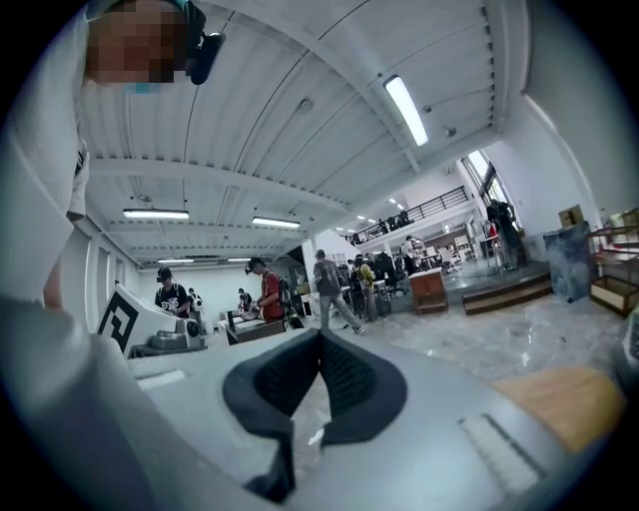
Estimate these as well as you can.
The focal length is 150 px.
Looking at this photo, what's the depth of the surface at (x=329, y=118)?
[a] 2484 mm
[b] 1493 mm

b

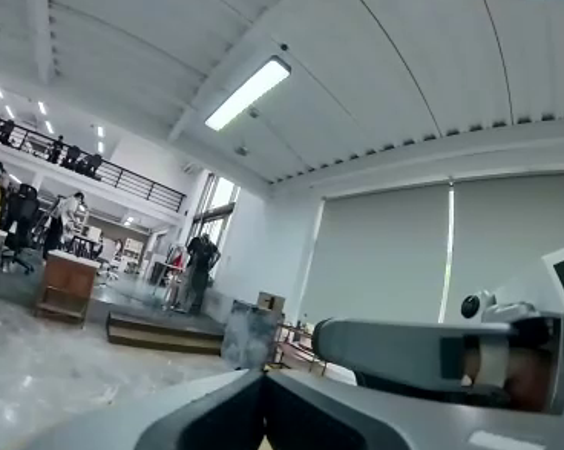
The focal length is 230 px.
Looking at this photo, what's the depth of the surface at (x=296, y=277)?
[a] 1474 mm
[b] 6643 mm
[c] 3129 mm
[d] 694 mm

c

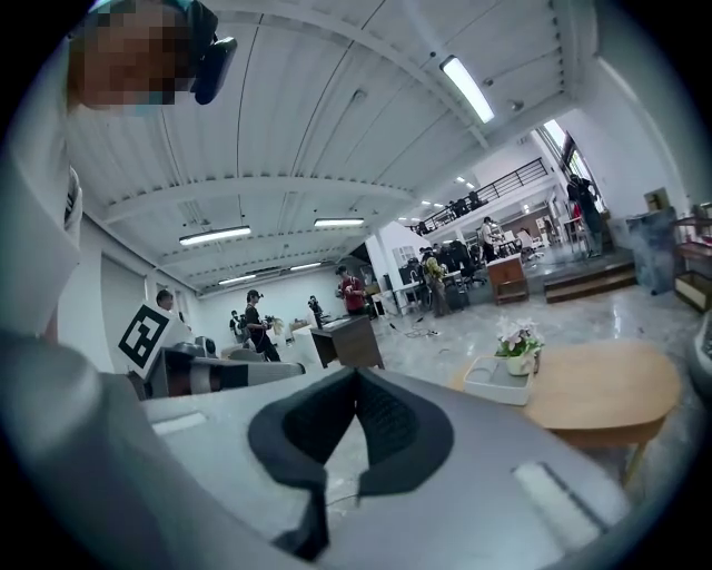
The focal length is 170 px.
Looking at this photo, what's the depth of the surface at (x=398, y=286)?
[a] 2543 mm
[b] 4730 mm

b

